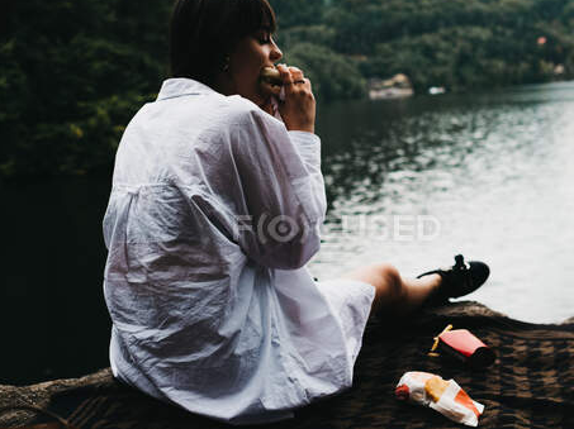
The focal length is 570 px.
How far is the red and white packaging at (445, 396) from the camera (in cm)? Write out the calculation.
Opposite edges: (400, 377), (482, 413)
Real size: about 34.9 cm
Apparent size = sqrt((482 - 400)^2 + (413 - 377)^2) = 90 px
Depth = focal length * real size / apparent size = 570 * 34.9 / 90 = 221.0 cm
